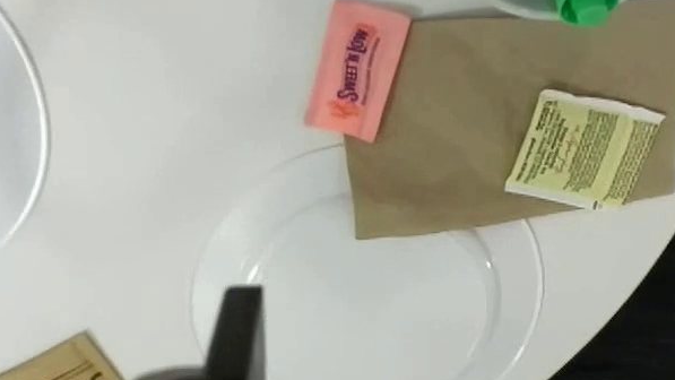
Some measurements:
Is the breadth of the yellow packet at (590, 132) smaller than 0.99 inches? Return a boolean.

False

Estimate the actual length of the pink packet at (364, 39). Answer in a sentence.

The estimated length of the pink packet at (364, 39) is 2.4 inches.

Estimate the true distance between the yellow packet at (590, 132) and the pink packet at (364, 39). Reply in plain English.

Straight-line distance, the yellow packet at (590, 132) to the pink packet at (364, 39): 4.8 inches.

Would you say the pink packet at (364, 39) is wider than 0.9 inches? Return a boolean.

True

Find the depth of the pink packet at (364, 39). Answer in a sentence.

By my estimate, the pink packet at (364, 39) is 14.7 inches from the camera.

